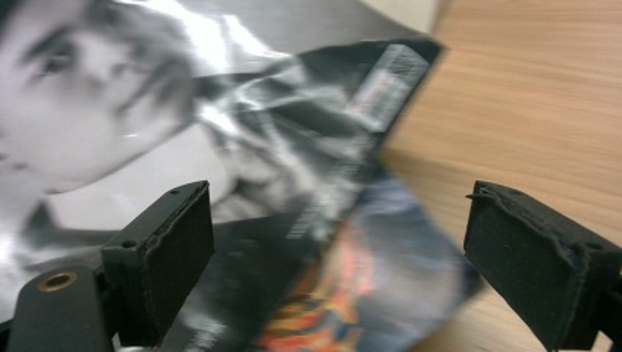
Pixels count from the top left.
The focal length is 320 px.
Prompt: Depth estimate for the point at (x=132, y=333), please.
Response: 6.3 cm.

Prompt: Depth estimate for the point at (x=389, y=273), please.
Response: 10.9 cm.

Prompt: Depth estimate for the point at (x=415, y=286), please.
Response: 10.4 cm.

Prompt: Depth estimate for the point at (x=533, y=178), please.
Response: 16.6 cm.

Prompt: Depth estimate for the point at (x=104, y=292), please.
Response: 5.9 cm.

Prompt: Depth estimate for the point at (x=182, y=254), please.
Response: 7.5 cm.

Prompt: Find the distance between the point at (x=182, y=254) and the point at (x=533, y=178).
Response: 17.4 cm.

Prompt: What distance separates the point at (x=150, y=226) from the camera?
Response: 6.7 cm.

